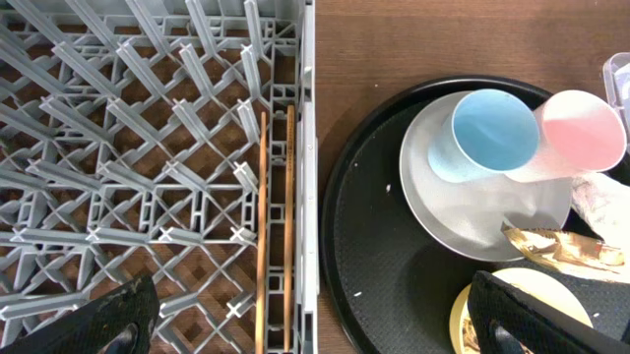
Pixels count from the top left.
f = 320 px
Does nudging the pink cup @ <583, 132> toward the right edge of the picture mean closing in on the blue cup @ <484, 144> sideways? No.
Dragging the blue cup @ <484, 144> to the left in the image: toward the centre or away from the centre? Toward the centre.
